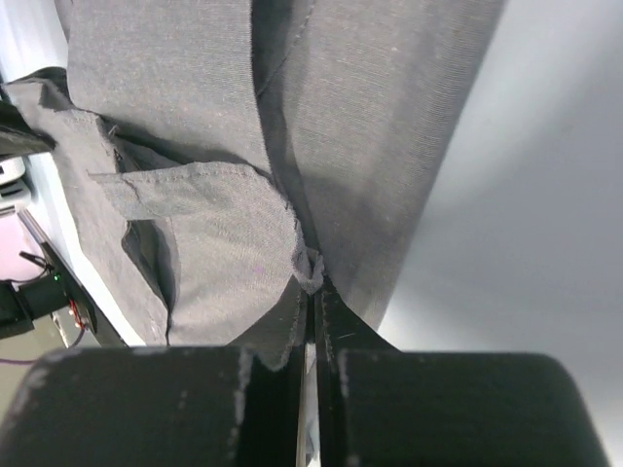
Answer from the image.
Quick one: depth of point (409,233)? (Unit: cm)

13.8

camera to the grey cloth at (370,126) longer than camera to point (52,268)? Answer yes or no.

No.

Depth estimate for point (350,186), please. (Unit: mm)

141

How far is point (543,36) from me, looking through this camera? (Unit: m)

0.094

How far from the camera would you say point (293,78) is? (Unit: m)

0.138

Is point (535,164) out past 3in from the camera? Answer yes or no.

Yes.

